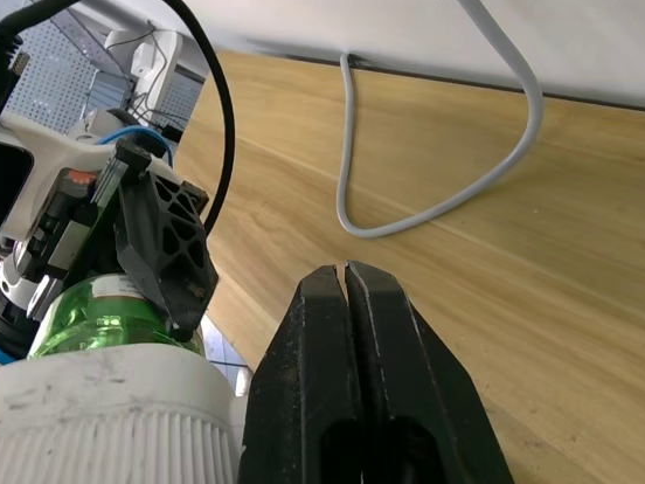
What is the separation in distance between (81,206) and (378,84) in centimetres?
31.6

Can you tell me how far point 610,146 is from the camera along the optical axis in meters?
0.265

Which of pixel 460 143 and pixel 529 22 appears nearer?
pixel 529 22

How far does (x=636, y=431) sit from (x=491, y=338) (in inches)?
3.34

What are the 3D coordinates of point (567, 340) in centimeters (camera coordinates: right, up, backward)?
(13.7, -5.5, -26.0)

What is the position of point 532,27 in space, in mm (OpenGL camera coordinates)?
(110, 113, -238)

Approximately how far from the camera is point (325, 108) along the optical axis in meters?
0.463

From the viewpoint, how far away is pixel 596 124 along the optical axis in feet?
0.893

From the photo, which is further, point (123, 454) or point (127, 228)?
point (127, 228)

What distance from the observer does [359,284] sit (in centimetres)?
8.4

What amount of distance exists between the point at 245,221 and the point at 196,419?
45.7 centimetres

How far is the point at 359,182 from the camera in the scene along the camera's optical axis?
1.326ft

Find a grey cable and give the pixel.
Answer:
(533, 110)

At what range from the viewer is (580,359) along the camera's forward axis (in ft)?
0.832

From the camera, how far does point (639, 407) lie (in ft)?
0.758

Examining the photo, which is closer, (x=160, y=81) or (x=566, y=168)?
(x=566, y=168)

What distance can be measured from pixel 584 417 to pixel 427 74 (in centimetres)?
29.0

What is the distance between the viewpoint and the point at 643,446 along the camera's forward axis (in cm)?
22.7
